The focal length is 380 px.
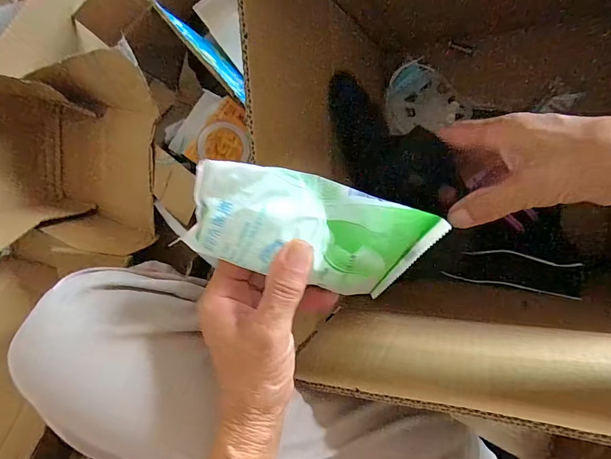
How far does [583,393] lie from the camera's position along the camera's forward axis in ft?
0.861

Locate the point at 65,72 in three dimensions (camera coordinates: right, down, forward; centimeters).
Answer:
(-32.5, -21.2, 50.8)

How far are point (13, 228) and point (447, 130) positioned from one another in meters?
0.632

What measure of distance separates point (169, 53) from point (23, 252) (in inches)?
15.08

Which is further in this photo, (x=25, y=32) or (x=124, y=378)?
(x=25, y=32)

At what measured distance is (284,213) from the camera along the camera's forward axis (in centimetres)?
23.0

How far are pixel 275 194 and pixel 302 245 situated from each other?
0.035 m

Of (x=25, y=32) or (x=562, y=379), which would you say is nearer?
(x=562, y=379)

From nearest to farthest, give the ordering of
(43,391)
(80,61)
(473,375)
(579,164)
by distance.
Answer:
(579,164) → (43,391) → (473,375) → (80,61)

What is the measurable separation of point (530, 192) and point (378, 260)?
4.12 inches

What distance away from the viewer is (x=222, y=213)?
8.64 inches

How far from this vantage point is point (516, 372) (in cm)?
28.9

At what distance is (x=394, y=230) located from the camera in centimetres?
23.3

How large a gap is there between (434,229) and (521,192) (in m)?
0.062

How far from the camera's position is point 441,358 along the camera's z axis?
0.318 m

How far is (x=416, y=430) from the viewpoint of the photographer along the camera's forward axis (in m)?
0.318

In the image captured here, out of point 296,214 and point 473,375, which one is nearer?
point 296,214

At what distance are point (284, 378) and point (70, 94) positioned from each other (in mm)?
519

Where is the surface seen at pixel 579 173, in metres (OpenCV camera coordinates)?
(0.160, -0.033, 0.219)

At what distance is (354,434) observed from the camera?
0.997 ft

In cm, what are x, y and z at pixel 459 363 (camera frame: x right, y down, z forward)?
(12.6, 11.0, 30.8)

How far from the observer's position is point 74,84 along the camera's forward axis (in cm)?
52.2

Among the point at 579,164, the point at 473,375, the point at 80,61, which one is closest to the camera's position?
the point at 579,164
